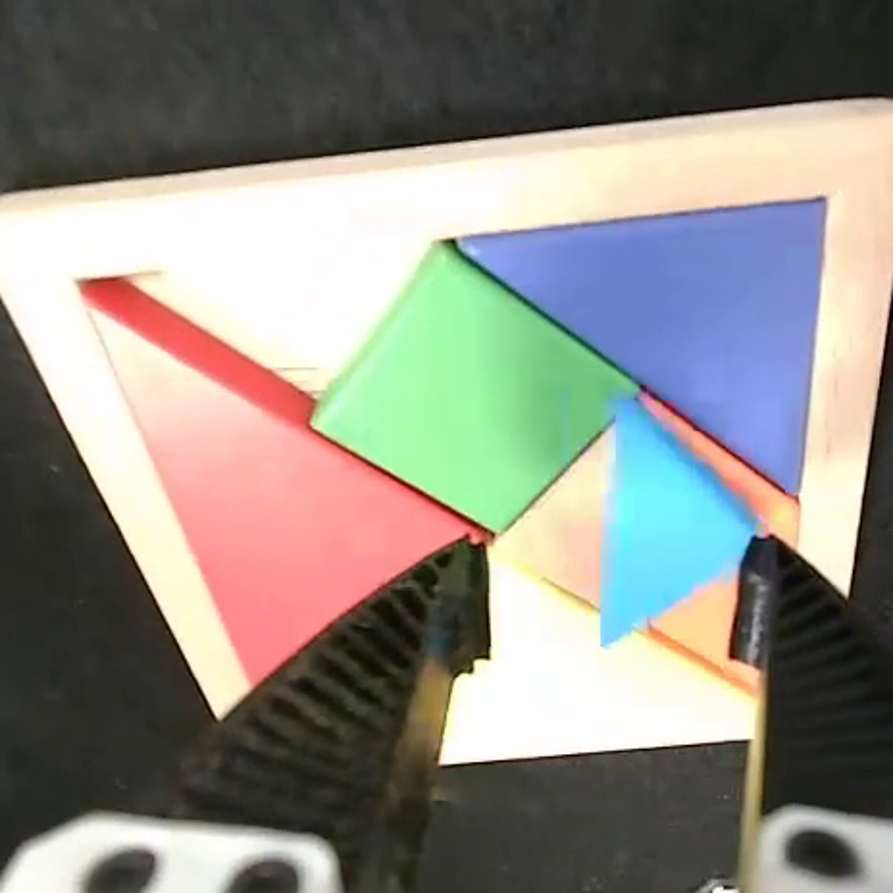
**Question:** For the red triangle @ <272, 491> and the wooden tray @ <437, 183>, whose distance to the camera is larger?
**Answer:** the red triangle

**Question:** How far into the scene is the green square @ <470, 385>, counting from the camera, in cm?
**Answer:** 13.3 cm

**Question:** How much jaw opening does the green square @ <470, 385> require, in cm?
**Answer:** 3.7 cm

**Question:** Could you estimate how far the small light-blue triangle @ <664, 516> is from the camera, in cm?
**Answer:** 14.0 cm

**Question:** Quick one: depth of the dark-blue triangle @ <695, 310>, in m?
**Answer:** 0.128 m

